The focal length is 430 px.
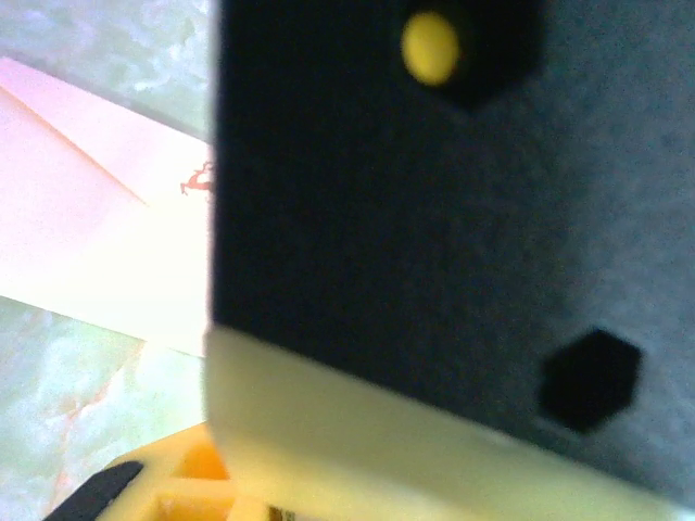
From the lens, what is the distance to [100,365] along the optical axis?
176mm

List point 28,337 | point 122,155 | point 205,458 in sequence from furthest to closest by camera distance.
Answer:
point 122,155, point 28,337, point 205,458

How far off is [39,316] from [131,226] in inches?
2.09

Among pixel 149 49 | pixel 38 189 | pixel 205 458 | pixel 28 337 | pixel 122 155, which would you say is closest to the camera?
pixel 205 458

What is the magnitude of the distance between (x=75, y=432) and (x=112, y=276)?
0.213 feet

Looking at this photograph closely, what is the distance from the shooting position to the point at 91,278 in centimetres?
18.6

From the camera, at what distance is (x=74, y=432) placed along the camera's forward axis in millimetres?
164

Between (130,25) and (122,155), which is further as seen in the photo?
(130,25)

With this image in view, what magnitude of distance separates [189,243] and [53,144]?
0.079m

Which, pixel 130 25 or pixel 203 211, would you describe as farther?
pixel 130 25

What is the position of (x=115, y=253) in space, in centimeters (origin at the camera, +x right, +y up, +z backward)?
(-10.5, 0.3, -19.3)

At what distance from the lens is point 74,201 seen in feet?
0.638

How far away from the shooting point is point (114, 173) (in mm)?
206

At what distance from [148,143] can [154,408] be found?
13.1cm

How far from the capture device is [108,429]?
0.553 ft

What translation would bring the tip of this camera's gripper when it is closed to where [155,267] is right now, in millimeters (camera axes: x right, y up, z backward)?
(-90, 26, -102)

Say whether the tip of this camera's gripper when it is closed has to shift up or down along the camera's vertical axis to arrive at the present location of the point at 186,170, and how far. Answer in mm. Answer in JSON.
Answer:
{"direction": "up", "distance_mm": 76}

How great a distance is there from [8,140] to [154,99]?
0.072m

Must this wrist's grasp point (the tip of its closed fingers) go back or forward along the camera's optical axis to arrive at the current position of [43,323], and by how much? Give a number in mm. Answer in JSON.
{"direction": "forward", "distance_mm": 79}

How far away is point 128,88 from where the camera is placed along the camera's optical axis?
229mm

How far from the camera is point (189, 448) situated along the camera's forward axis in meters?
0.070

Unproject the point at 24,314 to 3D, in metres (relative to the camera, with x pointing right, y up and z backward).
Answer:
(-0.132, -0.022, -0.172)

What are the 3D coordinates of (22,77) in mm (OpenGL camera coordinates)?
(-160, 90, -208)

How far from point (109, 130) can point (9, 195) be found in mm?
55

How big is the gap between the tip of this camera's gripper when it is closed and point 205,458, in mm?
34

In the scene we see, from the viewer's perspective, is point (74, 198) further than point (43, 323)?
Yes

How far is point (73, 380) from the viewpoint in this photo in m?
0.170
